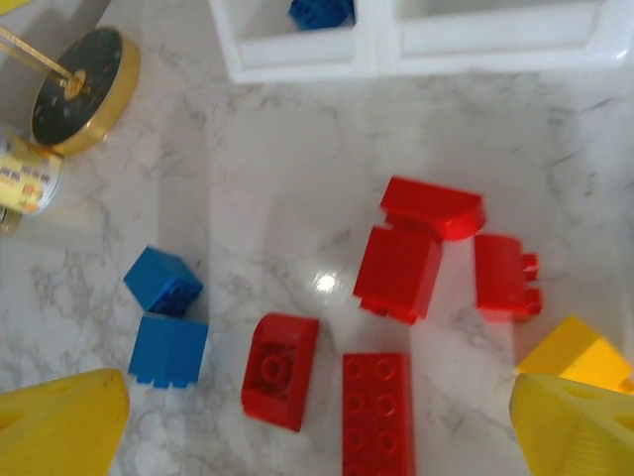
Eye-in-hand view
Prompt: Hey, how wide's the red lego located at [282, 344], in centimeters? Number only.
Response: 4

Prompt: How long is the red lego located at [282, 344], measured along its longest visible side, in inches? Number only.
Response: 2

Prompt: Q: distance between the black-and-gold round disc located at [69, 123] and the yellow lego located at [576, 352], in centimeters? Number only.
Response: 48

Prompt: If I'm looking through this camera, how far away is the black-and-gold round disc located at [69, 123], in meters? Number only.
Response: 0.41

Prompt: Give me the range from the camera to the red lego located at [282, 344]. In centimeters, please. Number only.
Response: 22

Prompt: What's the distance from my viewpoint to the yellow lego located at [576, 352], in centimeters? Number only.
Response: 15

